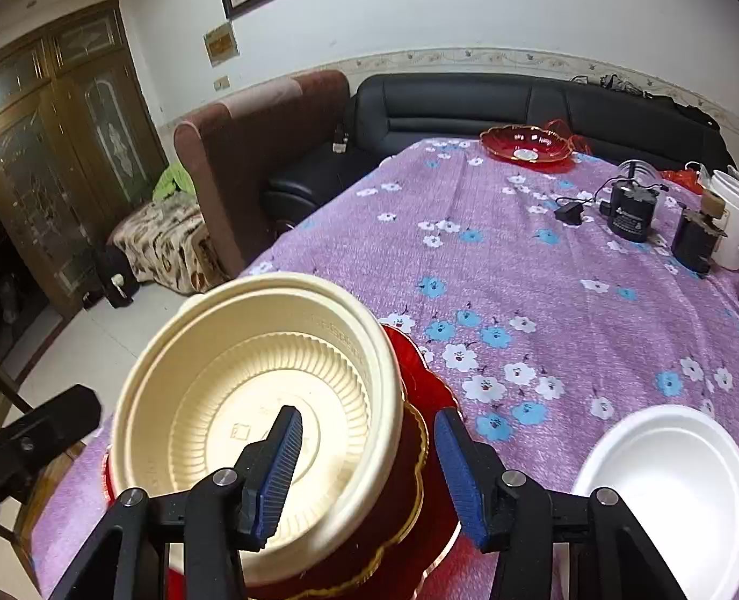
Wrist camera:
(1) What's nearer the camera in this picture, the red dish at 525,145 or pixel 154,439?
Solution: pixel 154,439
(2) Where along the depth axis is pixel 358,565, counting from the camera, in m?
Solution: 0.104
(3) how far behind pixel 565,203, depth-wise, is pixel 119,169, in m?
Solution: 1.742
(4) Which one is closer up, pixel 325,144 or pixel 326,421?
Solution: pixel 326,421
